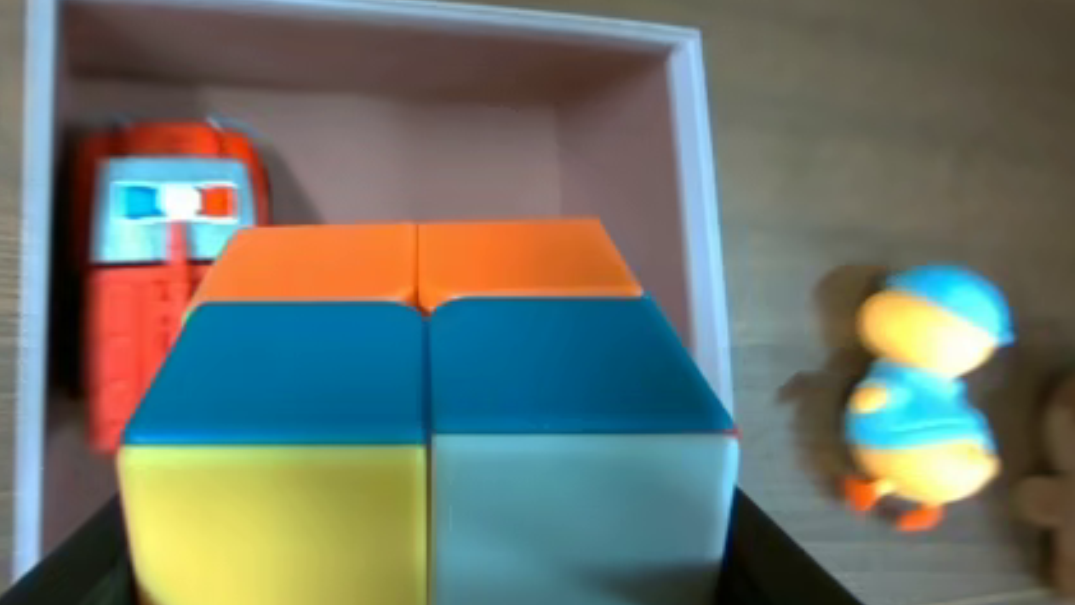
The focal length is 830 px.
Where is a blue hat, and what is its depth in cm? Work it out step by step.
Position in the image: (943, 284)
Edge pixels: (910, 270), (1008, 318)
Apparent size = sqrt((1008 - 910)^2 + (318 - 270)^2) = 109 px
Physical size ≈ 4.7 cm
Distance = focal length * physical size / apparent size = 830 * 4.7 / 109 = 35.8 cm
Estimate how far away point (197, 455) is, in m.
0.065
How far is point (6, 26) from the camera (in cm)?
27.5
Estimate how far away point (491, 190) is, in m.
0.330
